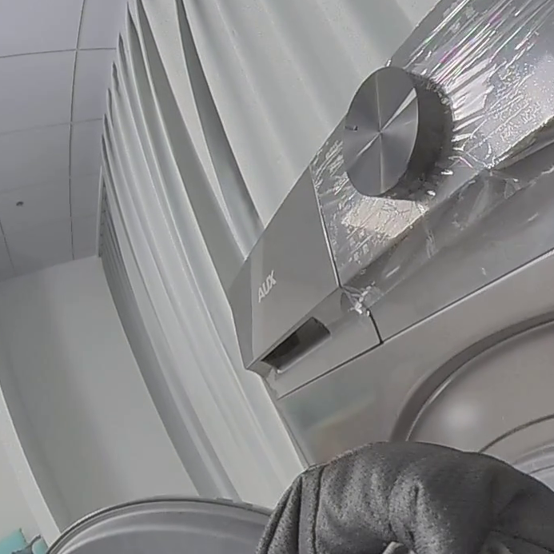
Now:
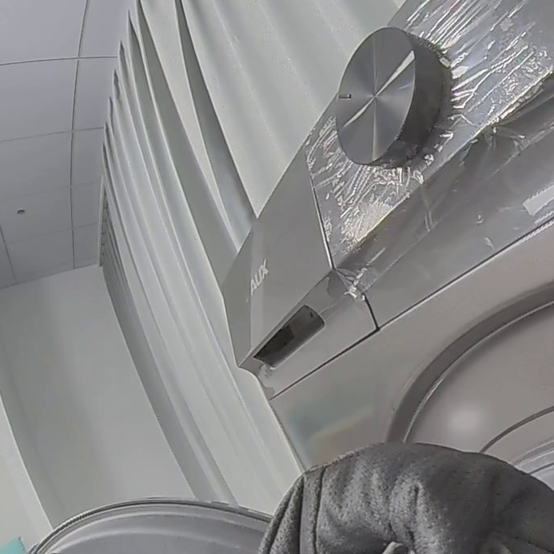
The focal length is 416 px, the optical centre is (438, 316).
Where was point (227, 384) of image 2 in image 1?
[230, 381]
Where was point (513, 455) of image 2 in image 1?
[511, 456]
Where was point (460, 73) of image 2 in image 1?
[460, 115]
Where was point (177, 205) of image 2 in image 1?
[179, 201]
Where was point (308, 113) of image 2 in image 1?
[311, 115]
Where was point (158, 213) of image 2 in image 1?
[159, 208]
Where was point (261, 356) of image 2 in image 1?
[268, 360]
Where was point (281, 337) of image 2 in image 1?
[288, 344]
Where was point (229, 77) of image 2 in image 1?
[229, 74]
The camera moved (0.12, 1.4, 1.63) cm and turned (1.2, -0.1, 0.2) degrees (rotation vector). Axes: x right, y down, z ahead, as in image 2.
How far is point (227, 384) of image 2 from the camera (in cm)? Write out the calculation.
In image 1: (230, 381)
Lens distortion: too large to triangulate
Estimated depth ~ 148.3 cm
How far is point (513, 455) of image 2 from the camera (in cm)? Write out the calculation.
In image 1: (511, 456)
Lens distortion: too large to triangulate
Estimated depth ~ 21.1 cm
